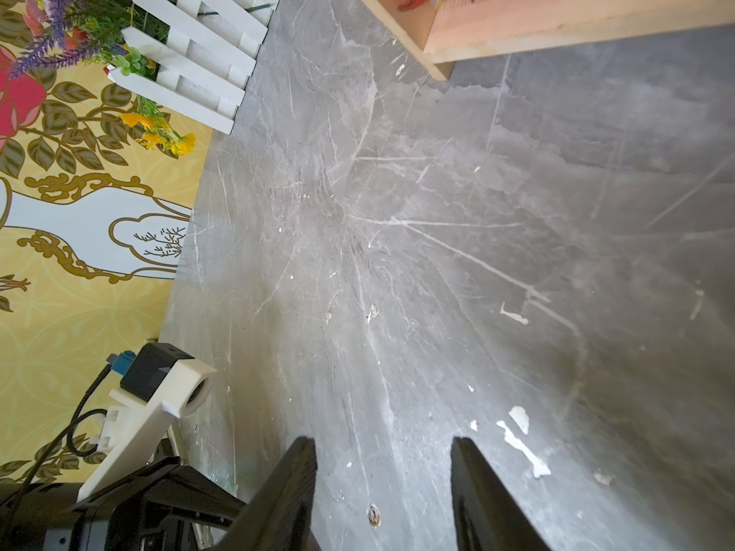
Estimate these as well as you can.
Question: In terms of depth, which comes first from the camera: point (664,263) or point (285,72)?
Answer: Point (664,263), I think.

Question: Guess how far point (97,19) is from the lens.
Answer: Estimated at 29.1 centimeters.

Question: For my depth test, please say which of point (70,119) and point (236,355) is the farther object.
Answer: Farther: point (70,119)

